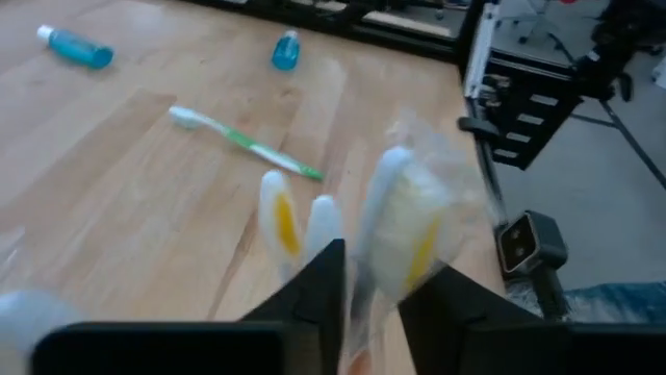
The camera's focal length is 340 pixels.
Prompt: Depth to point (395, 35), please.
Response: 605mm.

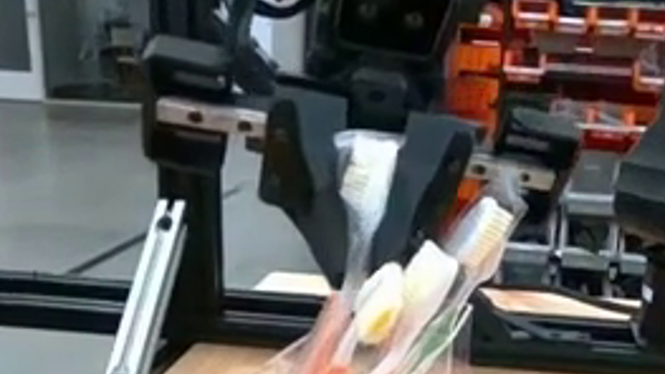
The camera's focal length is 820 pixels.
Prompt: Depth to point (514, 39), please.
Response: 2241mm.

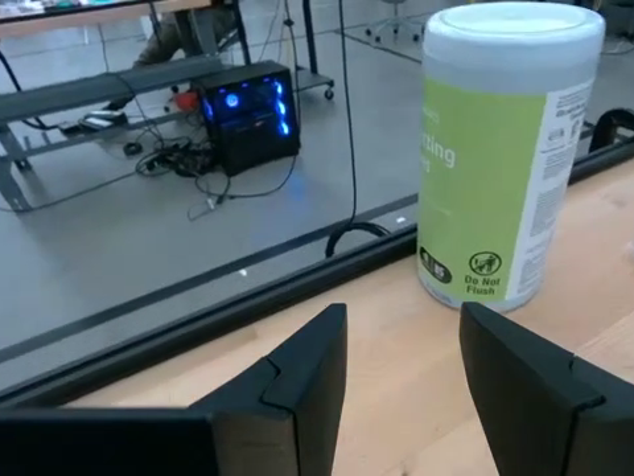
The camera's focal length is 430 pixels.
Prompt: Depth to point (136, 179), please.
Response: 2637mm.

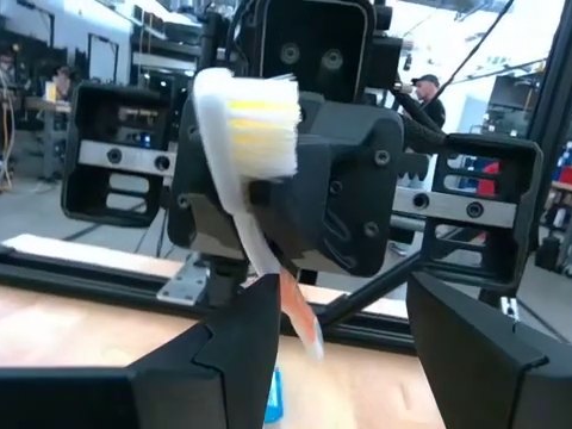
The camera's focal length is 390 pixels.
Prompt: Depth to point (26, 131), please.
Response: 4336mm.

